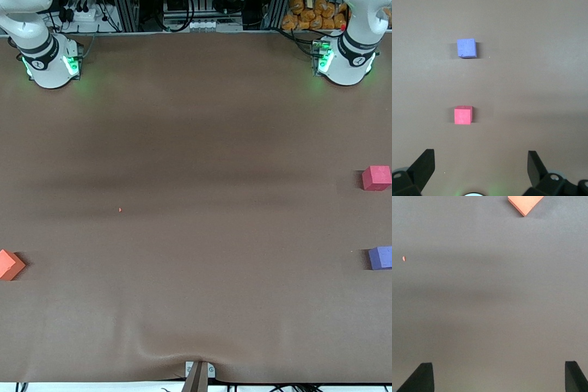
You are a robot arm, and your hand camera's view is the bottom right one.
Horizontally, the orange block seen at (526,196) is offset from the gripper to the right.
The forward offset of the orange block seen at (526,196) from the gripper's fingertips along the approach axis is thirty-eight centimetres.
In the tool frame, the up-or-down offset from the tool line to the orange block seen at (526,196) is twenty-two centimetres up.
